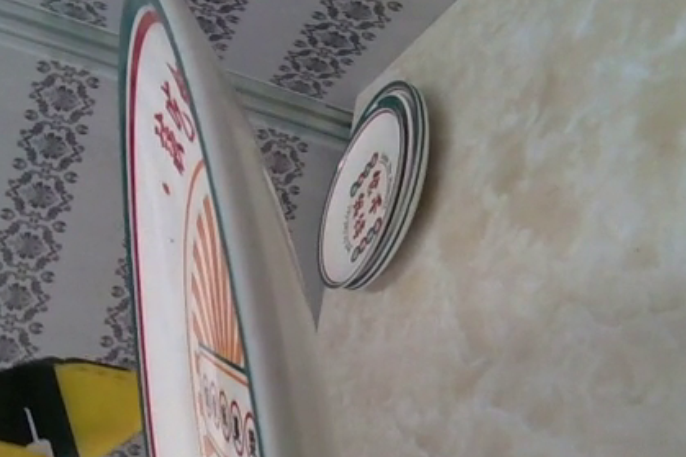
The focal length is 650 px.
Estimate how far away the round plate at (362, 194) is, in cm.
60.1
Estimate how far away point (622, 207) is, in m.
0.338
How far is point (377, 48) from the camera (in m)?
0.686
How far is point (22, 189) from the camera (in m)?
0.726
